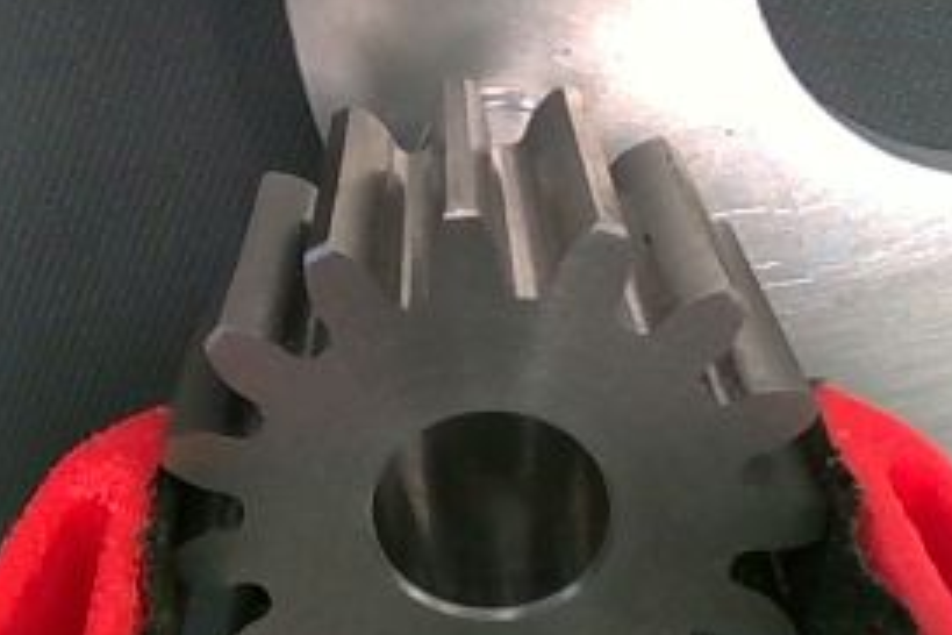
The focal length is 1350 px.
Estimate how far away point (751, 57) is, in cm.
12.9
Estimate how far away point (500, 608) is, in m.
0.09
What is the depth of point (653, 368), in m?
0.08
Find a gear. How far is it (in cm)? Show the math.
Location: (503, 406)
Endpoints: (171, 445), (815, 404)
Size in the image = √((815 − 171)² + (445 − 404)²) = 645 px
Physical size ≈ 3.9 cm
Distance from the camera = focal length × physical size / size in the image = 1350 × 3.9 / 645 = 8.2 cm
